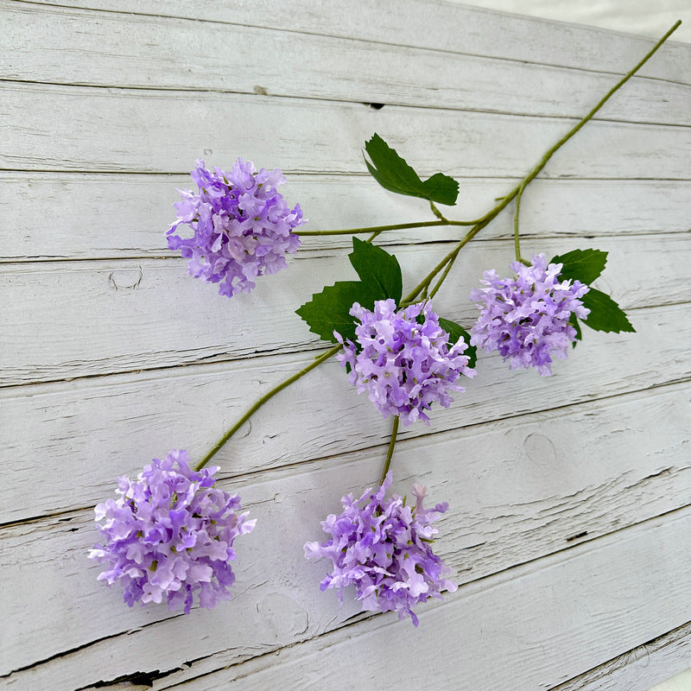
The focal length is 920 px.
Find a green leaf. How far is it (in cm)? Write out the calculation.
Position in the image: (406, 175)
Endpoints: (364, 148), (455, 201)
Size in the image = √((455 - 364)² + (201 - 148)²) = 105 px
Physical size ≈ 6.5 cm
Distance from the camera = focal length × physical size / size in the image = 920 × 6.5 / 105 = 57.0 cm
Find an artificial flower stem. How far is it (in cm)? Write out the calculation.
Position in the image: (528, 178)
Endpoints: (403, 305), (681, 22)
Size in the image = √((681 - 403)² + (305 - 22)²) = 397 px
Physical size ≈ 28.1 cm
Distance from the camera = focal length × physical size / size in the image = 920 × 28.1 / 397 = 65.1 cm
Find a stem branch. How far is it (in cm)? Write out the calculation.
Position in the image: (263, 401)
Endpoints: (194, 466), (339, 344)
Size in the image = √((339 - 194)² + (466 - 344)²) = 189 px
Physical size ≈ 11.5 cm
Distance from the camera = focal length × physical size / size in the image = 920 × 11.5 / 189 = 56.0 cm
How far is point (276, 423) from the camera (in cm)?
56.8
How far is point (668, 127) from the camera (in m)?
0.753
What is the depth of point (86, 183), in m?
0.568
